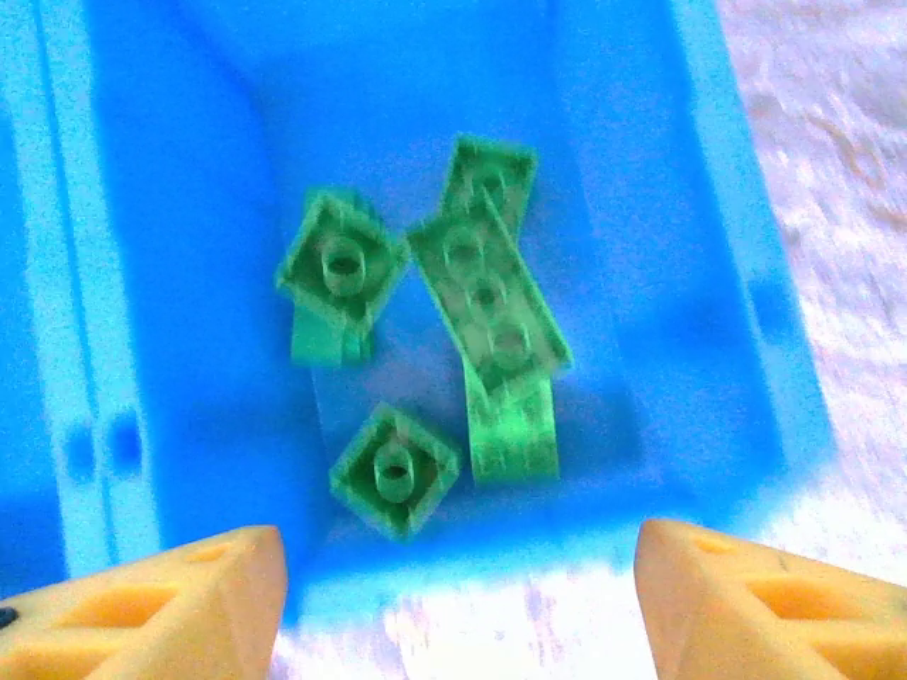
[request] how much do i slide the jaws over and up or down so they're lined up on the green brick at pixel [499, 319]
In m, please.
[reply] right by 0.013 m, up by 0.002 m
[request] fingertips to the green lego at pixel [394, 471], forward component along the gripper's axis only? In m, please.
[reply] around 0.081 m
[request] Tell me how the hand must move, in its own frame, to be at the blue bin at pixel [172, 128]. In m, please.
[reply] left by 0.083 m, up by 0.060 m, forward by 0.102 m
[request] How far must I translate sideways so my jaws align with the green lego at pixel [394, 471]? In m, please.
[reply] left by 0.021 m
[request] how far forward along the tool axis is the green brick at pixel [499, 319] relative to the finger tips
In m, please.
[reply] around 0.095 m
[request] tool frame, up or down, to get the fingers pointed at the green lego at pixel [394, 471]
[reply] down
